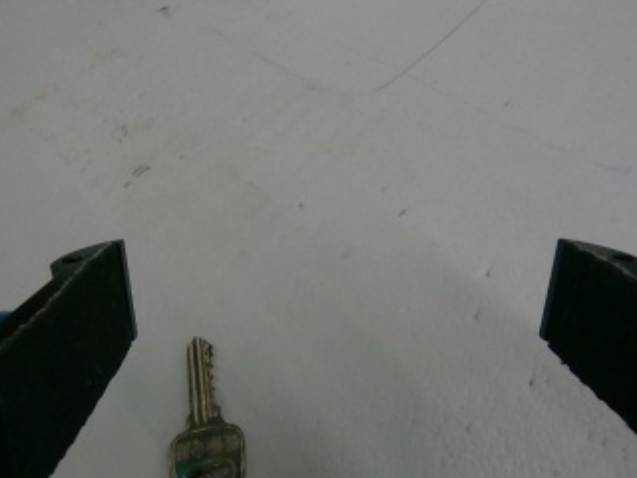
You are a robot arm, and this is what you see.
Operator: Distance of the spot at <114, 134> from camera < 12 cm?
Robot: no
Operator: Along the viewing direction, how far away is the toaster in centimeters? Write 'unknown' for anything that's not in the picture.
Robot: unknown
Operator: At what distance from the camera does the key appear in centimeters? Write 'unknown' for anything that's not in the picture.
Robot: 14.5 cm
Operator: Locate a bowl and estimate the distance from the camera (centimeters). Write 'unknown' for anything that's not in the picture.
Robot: unknown
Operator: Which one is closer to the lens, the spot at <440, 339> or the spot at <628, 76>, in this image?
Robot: the spot at <440, 339>
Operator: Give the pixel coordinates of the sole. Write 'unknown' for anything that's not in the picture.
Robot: unknown
